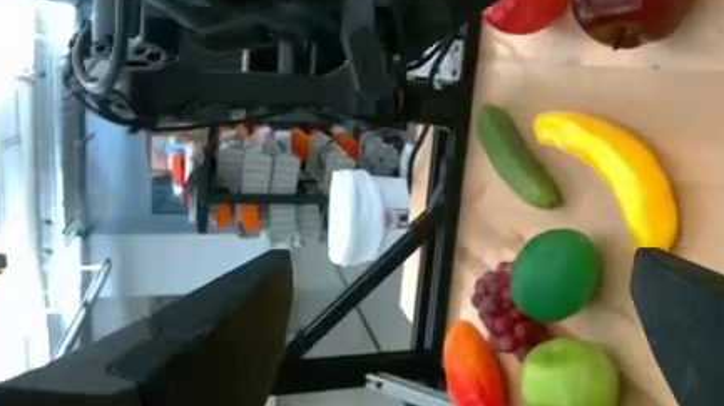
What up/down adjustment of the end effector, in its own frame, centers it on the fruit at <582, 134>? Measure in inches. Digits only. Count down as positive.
2.4

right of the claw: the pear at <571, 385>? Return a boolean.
True

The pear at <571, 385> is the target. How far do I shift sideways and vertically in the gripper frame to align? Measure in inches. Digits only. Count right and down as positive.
[4.3, 9.0]

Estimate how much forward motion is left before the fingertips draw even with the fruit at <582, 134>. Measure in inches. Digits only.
12.4

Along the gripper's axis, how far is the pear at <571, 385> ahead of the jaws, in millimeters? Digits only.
225

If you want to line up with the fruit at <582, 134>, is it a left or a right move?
right

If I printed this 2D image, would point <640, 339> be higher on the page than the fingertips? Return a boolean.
False

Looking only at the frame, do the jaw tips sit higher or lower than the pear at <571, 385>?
Higher

